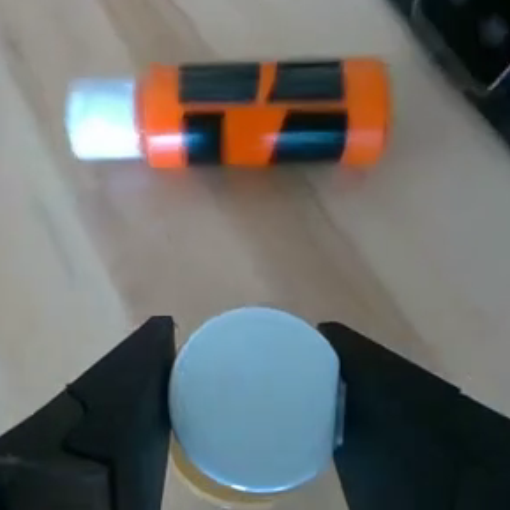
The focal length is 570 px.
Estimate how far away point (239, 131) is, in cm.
17.3
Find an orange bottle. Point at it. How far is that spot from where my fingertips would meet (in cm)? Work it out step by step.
Where the fingertips would meet: at (246, 343), depth ≈ 11.0 cm
Orange bottle: at (262, 113), depth ≈ 17.1 cm
Ahead = object depth − fingertip depth = 17.1 − 11.0 = 6.1 cm
Right of the fingertips ≈ 1.0 cm
Down from the fingertips ≈ -5.8 cm
Straight-line distance = √(ahead² + right² + down²) = √(6.1² + 1.0² + (-5.8)²) = 8.5 cm
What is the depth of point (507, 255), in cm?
18.7
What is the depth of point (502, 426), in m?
0.066
